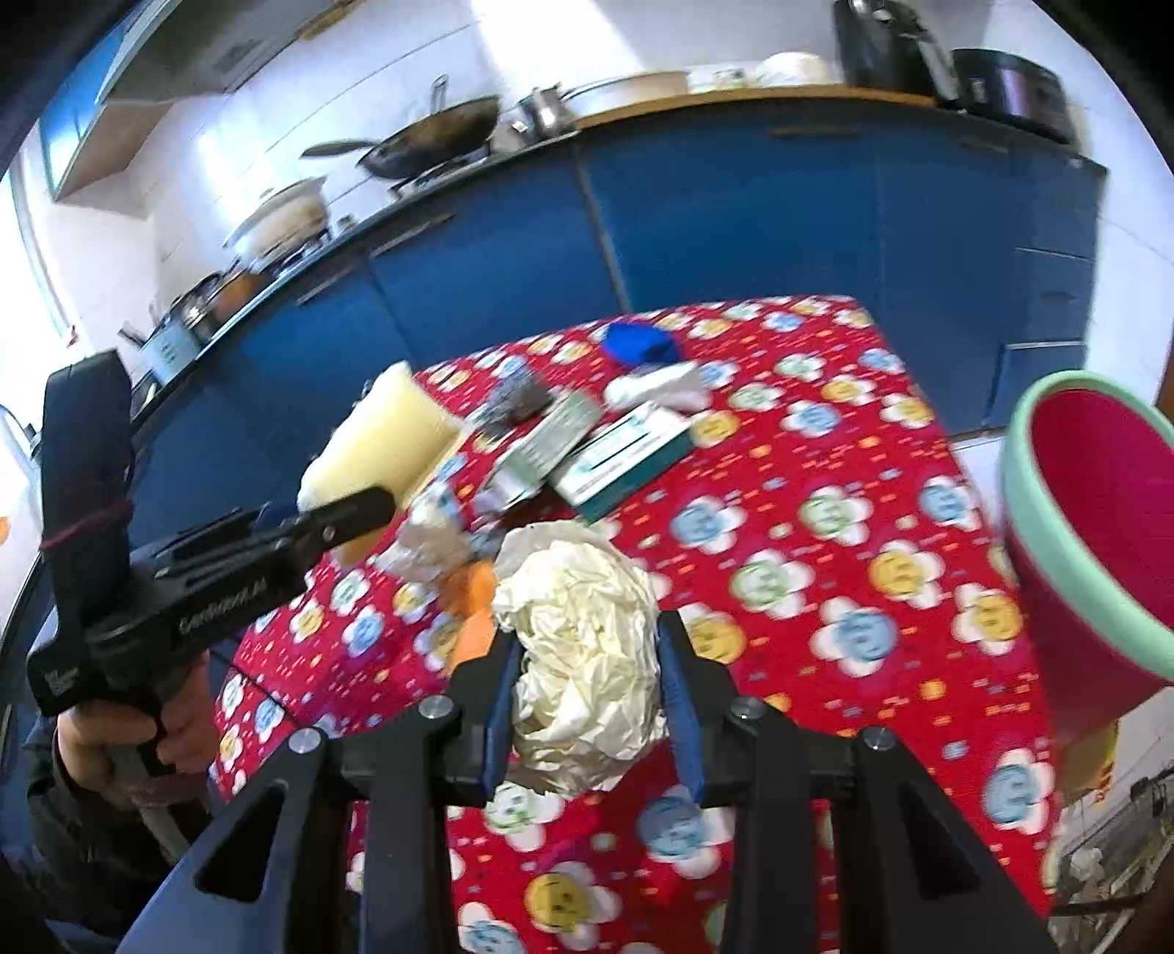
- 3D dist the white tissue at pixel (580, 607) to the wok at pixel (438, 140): 90.0 centimeters
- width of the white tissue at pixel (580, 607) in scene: 3.2 centimeters
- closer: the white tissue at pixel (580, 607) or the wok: the white tissue
